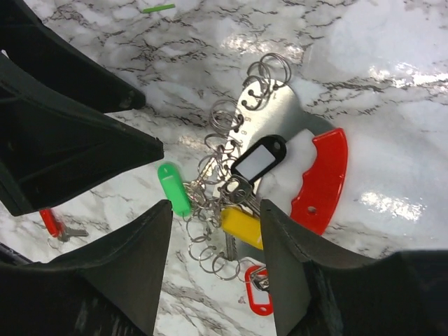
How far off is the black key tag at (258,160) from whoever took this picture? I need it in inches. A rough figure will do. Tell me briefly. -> The depth of the black key tag at (258,160) is 8 in.
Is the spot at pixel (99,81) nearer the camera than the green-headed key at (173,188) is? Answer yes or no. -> Yes.
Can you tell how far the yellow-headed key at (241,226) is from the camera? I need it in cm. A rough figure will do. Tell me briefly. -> From the viewpoint of this photo, the yellow-headed key at (241,226) is 21 cm away.
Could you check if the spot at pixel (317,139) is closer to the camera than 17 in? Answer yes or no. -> Yes.
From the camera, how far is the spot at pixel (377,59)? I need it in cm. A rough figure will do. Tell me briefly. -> The spot at pixel (377,59) is at a depth of 16 cm.
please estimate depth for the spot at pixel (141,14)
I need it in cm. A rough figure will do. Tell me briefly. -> The range from the camera to the spot at pixel (141,14) is 21 cm.
